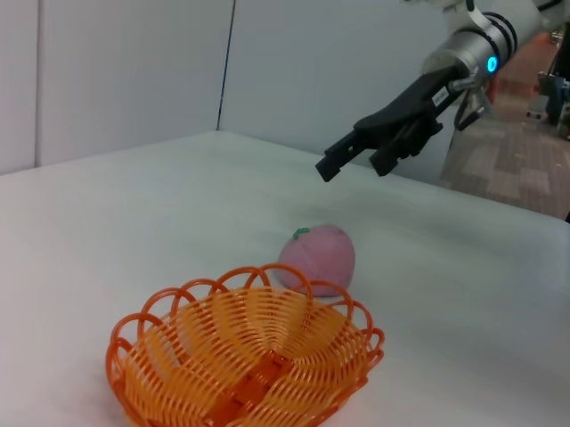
the peach depth estimate:
0.399 m
basket pixel:
[245, 360]
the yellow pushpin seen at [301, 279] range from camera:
Not visible
